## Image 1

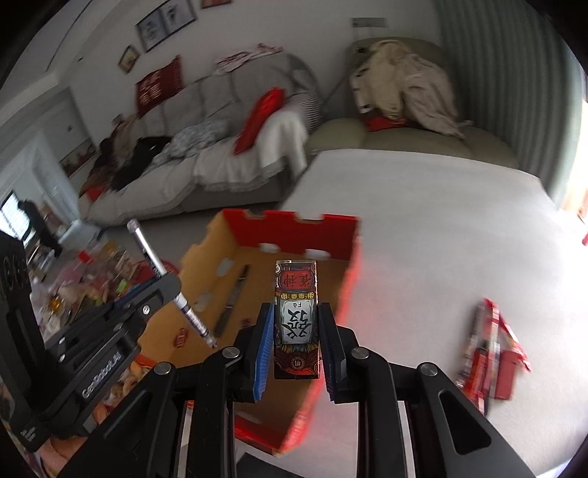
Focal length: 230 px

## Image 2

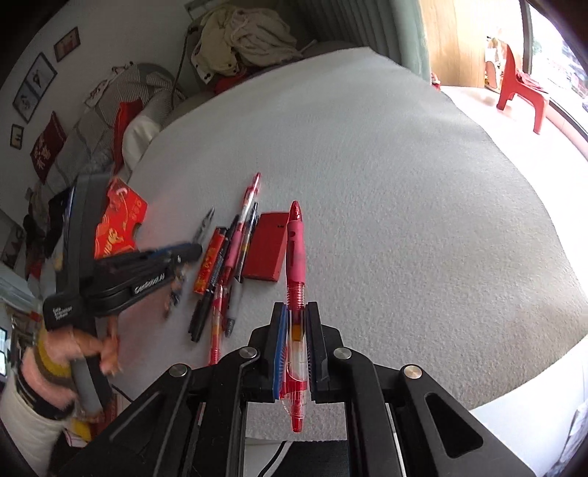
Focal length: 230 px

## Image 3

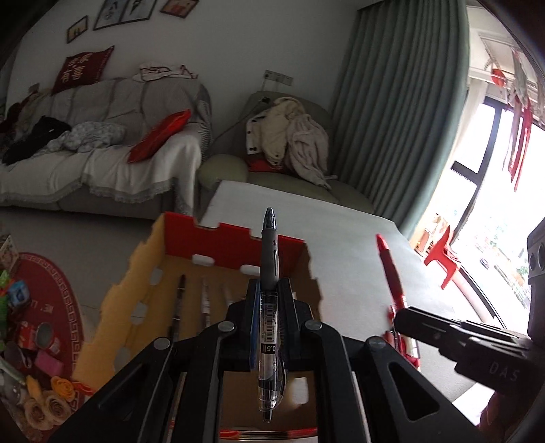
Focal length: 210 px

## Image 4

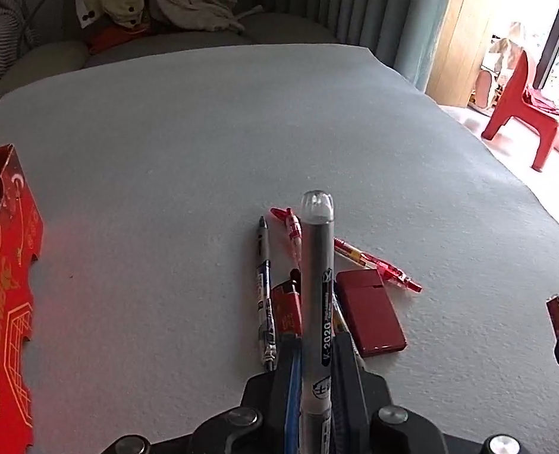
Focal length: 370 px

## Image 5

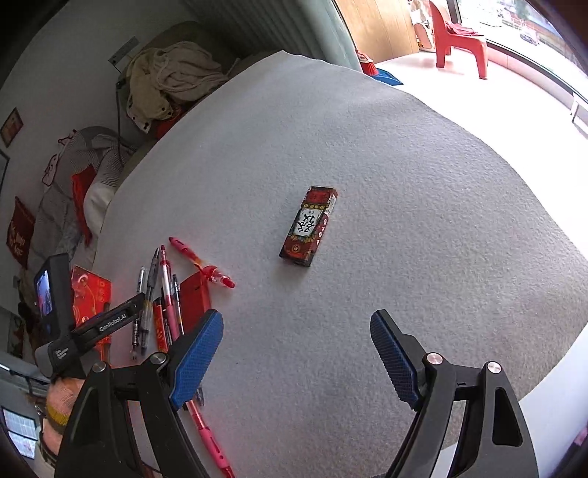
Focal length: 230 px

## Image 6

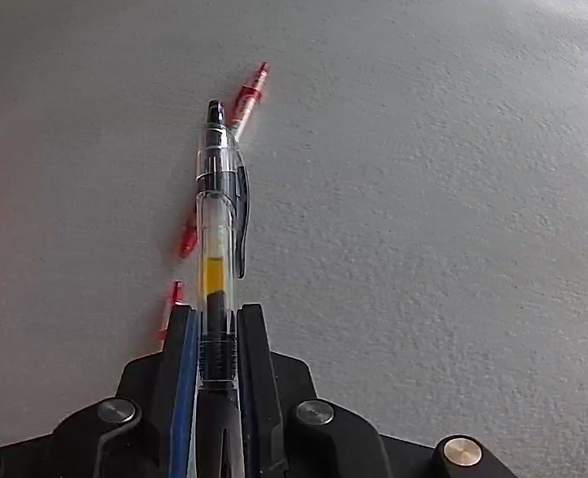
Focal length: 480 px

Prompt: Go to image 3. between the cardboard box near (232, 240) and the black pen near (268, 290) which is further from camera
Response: The farther one is the cardboard box.

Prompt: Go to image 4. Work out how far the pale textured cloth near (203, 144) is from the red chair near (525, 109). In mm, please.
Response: Around 1777 mm, point to point.

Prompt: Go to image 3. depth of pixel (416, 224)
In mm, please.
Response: The camera is 880 mm from pixel (416, 224).

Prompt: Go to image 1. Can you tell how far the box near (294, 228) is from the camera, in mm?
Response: The depth is 337 mm.

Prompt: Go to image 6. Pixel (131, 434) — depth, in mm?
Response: About 75 mm from the camera.

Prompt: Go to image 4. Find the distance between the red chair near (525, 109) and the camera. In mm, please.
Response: 1470 mm from the camera.

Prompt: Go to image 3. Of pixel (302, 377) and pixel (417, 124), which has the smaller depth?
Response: That's pixel (302, 377).

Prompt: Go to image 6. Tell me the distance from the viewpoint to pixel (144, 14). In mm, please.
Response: Depth: 340 mm.

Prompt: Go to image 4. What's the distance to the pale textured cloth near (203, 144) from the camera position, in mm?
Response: About 386 mm.

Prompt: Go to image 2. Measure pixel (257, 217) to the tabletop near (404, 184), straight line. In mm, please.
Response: Somewhere around 151 mm.

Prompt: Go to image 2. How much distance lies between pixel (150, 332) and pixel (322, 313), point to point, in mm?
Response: About 203 mm, straight-line.

